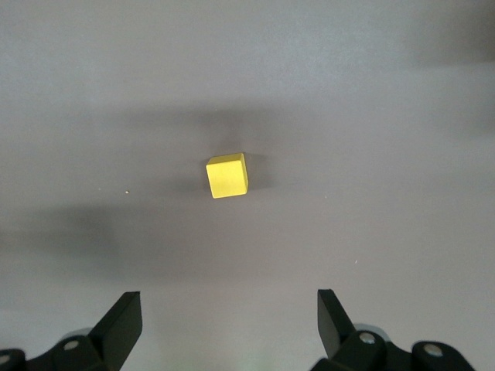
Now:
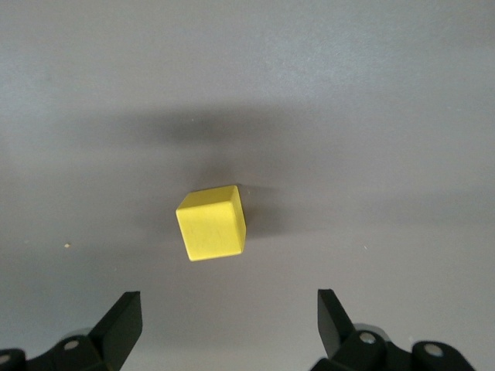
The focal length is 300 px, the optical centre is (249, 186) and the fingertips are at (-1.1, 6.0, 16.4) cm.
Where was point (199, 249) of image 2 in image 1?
[220, 190]
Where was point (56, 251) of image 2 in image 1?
[119, 196]
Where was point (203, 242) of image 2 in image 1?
[222, 186]
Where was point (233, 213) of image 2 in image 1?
[242, 168]
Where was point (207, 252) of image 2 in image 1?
[224, 193]
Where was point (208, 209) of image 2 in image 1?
[225, 165]
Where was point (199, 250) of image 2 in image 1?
[219, 191]
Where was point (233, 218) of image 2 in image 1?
[241, 171]
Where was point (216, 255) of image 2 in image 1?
[230, 195]
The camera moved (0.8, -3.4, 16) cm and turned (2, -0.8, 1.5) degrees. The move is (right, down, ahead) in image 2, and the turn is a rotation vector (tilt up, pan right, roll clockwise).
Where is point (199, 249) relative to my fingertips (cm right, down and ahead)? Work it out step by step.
Match in image 1: (220, 190)
Lens distortion: small
With the camera's turn undone = (220, 190) rotated by (-2, 0.8, -1.5) degrees = (224, 201)
Parallax in y = 201 - 249 = -48 px
Pixels from centre = 201 - 186 = 15 px
Depth = (focal length * move down - pixels from centre * move ahead) / parallax = (300 * (-3.4) - 15 * 16) / (-48) = (-1020 - 240) / (-48) = -1260 / (-48) = 26.2 cm
Right of the camera = (x - centre x) * depth / focal length = (199 - 249) * 26.2 / 300 = -4.4 cm
Down from the camera = (y - centre y) * depth / focal length = (249 - 186) * 26.2 / 300 = 5.5 cm
From the fingertips = (right, down, depth) - fingertips = (-4.4, 5.5, 26.2) - (-1.1, 6.0, 16.4) = (-3.3, -0.5, 9.8) cm
If I closed now, would that point be between the fingertips? no
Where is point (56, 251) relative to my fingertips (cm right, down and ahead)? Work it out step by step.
Match in image 1: (119, 196)
Lens distortion: small
With the camera's turn undone = (119, 196) rotated by (-2, 0.8, -1.5) degrees = (124, 210)
Parallax in x = 124 - 56 = 68 px
Pixels from centre = 124 - 249 = -125 px
Depth = (focal length * move right - pixels from centre * move ahead) / parallax = (300 * 0.8 - (-125) * 16) / 68 = (240 - (-2000)) / 68 = 2240 / 68 = 32.9 cm
Right of the camera ~ -21.4 cm
Down from the camera ~ 7.2 cm
From the fingertips = (right, down, depth) - fingertips = (-21.4, 7.2, 32.9) - (-1.1, 6.0, 16.4) = (-20.3, 1.2, 16.5) cm
If I closed now, would that point be between the fingertips? no
